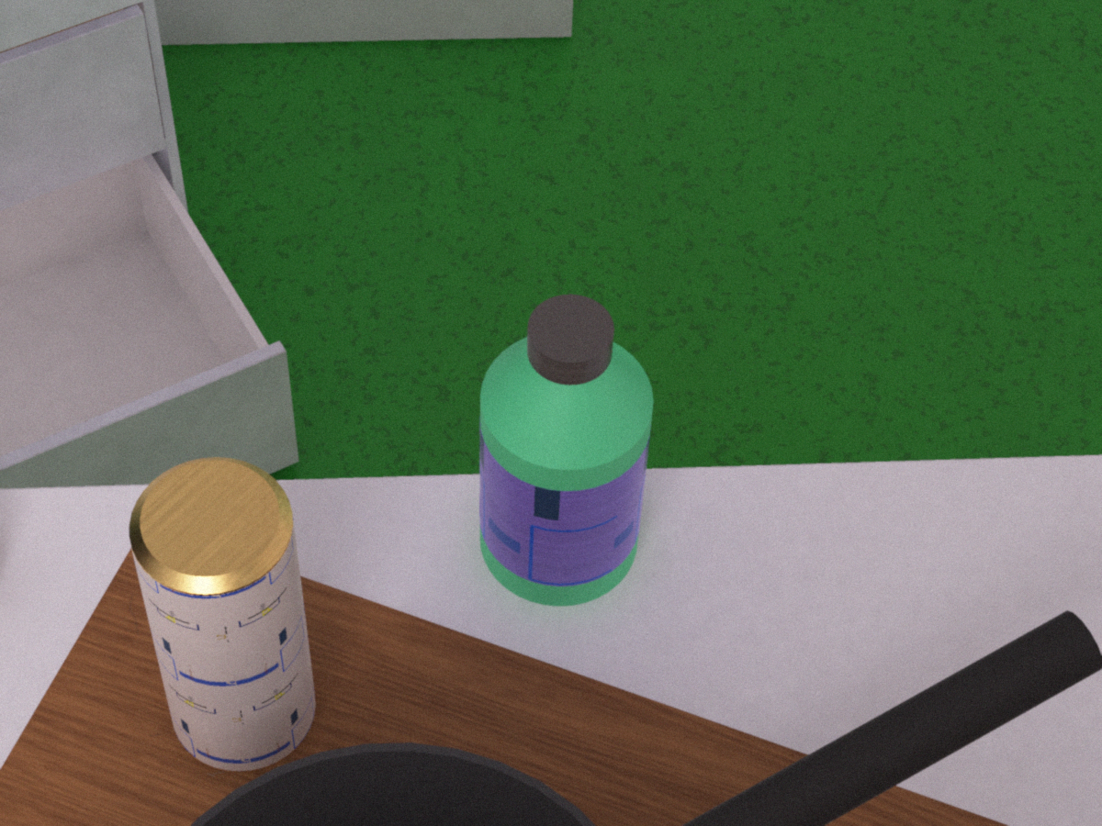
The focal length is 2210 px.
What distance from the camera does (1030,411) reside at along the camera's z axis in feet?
6.24

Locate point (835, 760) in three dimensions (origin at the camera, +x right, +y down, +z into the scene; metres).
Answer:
(0.090, 0.110, 0.700)

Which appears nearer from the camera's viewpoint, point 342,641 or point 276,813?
point 276,813

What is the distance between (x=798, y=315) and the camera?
6.419 ft

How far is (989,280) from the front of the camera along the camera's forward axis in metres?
1.99

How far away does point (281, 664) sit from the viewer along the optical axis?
0.76m

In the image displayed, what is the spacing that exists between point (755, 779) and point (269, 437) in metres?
1.03

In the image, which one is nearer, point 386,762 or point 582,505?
point 386,762

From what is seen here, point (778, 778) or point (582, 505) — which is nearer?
point (778, 778)

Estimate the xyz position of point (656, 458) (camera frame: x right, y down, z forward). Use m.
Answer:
(0.089, 0.038, 1.863)

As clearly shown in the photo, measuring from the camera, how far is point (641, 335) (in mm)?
1938

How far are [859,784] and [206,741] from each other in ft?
0.78

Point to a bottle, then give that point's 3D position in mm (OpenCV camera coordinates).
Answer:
(563, 456), at (4, 15, 778)

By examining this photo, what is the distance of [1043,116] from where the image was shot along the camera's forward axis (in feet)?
6.91

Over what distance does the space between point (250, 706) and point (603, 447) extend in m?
0.15

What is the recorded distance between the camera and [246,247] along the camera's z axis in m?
1.98

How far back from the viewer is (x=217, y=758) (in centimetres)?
79.9

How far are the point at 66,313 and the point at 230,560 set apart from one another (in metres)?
1.26
